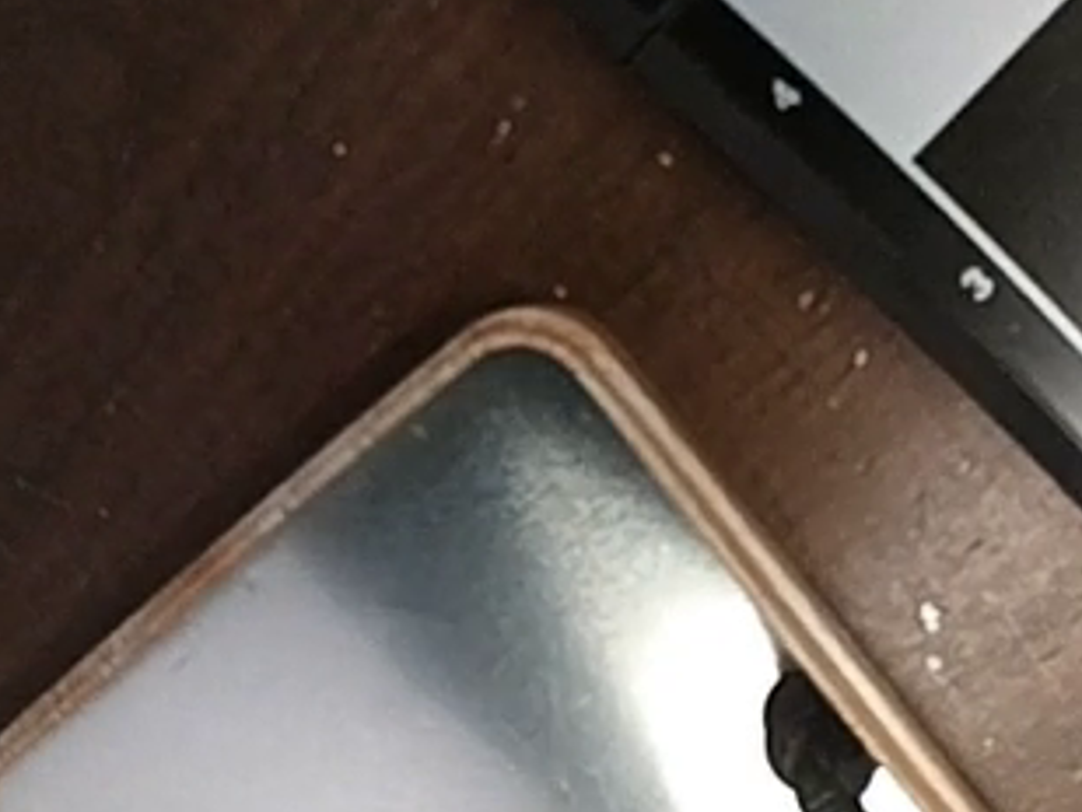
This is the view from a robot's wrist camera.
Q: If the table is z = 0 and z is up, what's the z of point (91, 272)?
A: 0 mm
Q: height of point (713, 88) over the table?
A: 16 mm
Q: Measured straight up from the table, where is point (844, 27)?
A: 16 mm
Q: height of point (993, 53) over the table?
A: 16 mm
